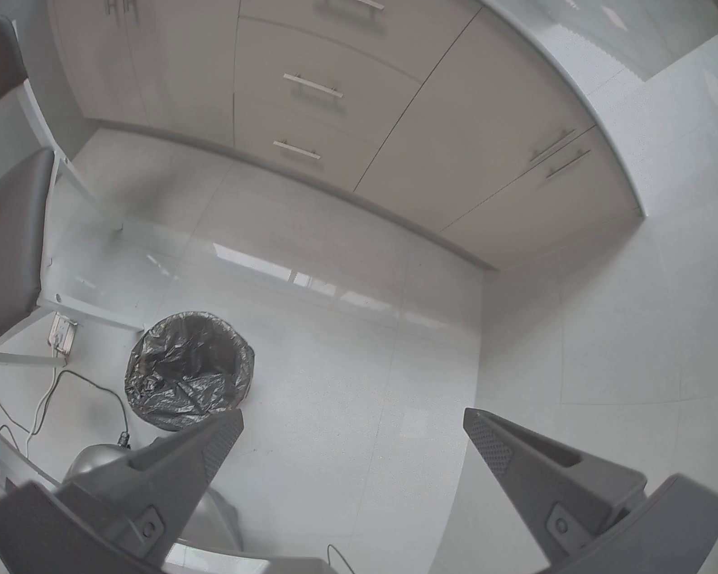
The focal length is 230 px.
Input: Along the viewing direction, how far away is the spot at pixel (330, 437)? I need it in metres. Roughly is fine.
Output: 0.67
Input: Is the spot at pixel (377, 363) at a shallower depth than the spot at pixel (484, 379)?
Output: yes
Input: How far is the spot at pixel (221, 185) from me, looking through this camera? I need it in metres. Roughly is fine.
Output: 0.75
Input: Which has more distance from the camera: the spot at pixel (410, 362) or the spot at pixel (467, 345)?
Output: spot at pixel (467, 345)
Input: What is the depth value of the spot at pixel (316, 330)? I need it in metres. Roughly is fine.
Output: 0.76
